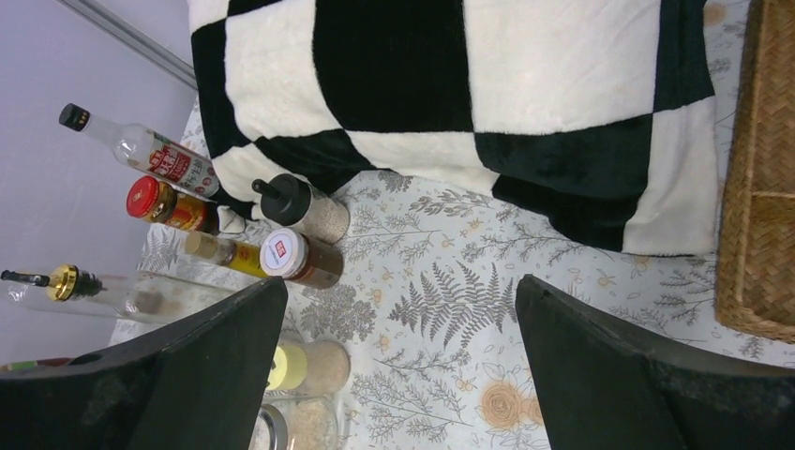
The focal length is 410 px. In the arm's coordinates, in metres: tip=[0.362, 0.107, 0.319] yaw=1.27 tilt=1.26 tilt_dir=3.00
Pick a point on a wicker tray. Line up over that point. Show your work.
Wicker tray: pixel (769, 277)
Spot straight below the gripper: (543, 340)
Gap right in the image ≈ 0.192 m
Gap up in the image ≈ 0.044 m
Image right, in the arm's axes = (cos(yaw), sin(yaw)) = (cos(1.27), sin(1.27)) = (0.296, 0.955)
Image up, in the arm's axes = (-sin(yaw), cos(yaw)) = (-0.955, 0.296)
Move = gap right × image right + gap up × image up = 0.192 × (0.296, 0.955) + 0.044 × (-0.955, 0.296) = (0.015, 0.196) m
Goal = tip + move = (0.362, 0.107) + (0.015, 0.196) = (0.377, 0.303) m
Length of the move = √(0.015² + 0.196²) = 0.197 m
Lined up to begin with (within 0.02 m)? 0.197 ≥ 0.02, so no
